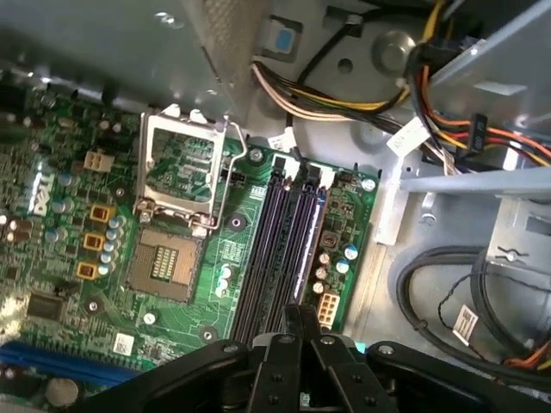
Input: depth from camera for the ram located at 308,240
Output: 19.1cm
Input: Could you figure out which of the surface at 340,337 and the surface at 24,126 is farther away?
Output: The surface at 24,126
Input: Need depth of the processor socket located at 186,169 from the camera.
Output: 21.1cm
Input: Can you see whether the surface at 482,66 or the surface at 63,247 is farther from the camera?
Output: The surface at 63,247
